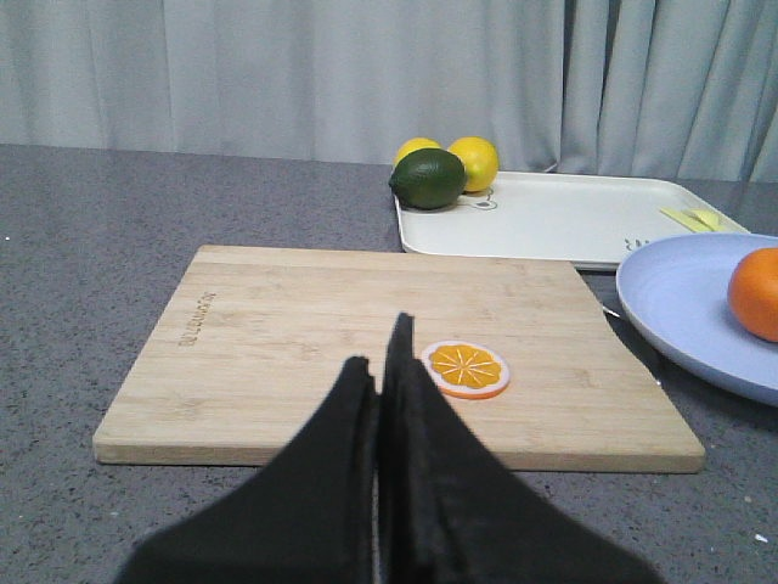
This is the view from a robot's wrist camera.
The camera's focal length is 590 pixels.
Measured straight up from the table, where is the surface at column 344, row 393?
Its height is 0.178 meters.
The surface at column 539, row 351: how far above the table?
Its height is 0.016 meters.
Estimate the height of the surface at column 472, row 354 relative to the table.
Its height is 0.020 meters.
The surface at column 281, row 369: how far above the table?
Its height is 0.016 meters.
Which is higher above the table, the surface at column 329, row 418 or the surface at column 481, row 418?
The surface at column 329, row 418 is higher.
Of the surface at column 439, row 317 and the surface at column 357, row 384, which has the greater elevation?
It's the surface at column 357, row 384.
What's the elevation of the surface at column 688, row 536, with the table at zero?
Its height is 0.000 meters.
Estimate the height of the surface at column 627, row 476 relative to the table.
Its height is 0.000 meters.
